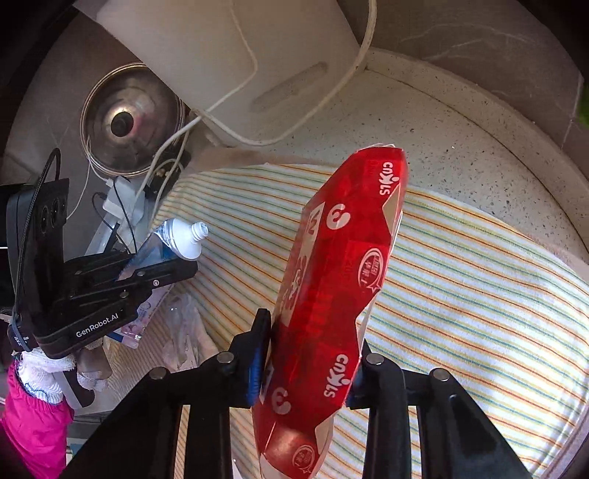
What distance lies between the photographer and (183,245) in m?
0.14

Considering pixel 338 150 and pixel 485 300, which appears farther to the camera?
pixel 338 150

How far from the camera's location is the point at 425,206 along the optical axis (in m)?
0.15

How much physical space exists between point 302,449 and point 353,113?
0.32 metres

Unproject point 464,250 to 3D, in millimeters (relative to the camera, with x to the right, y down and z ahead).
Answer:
(114, -4, 125)

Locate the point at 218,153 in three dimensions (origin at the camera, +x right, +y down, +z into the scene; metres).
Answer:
(-0.118, -0.154, 0.303)

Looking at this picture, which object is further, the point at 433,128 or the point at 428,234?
the point at 433,128

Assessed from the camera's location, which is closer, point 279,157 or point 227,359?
point 227,359

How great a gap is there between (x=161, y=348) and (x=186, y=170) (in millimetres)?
287

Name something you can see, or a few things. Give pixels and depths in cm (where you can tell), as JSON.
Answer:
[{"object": "steel pot lid", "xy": [129, 122], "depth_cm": 34.2}, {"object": "white appliance", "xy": [228, 48]}]

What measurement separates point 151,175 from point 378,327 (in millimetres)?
544

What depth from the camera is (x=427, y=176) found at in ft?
0.58

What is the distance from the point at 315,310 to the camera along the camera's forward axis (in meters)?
0.08

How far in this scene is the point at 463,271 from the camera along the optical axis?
12.2 cm

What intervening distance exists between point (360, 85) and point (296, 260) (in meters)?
0.32

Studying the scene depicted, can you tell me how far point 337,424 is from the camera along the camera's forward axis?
4.82 inches

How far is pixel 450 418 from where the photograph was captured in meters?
0.04

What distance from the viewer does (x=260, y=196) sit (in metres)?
0.23
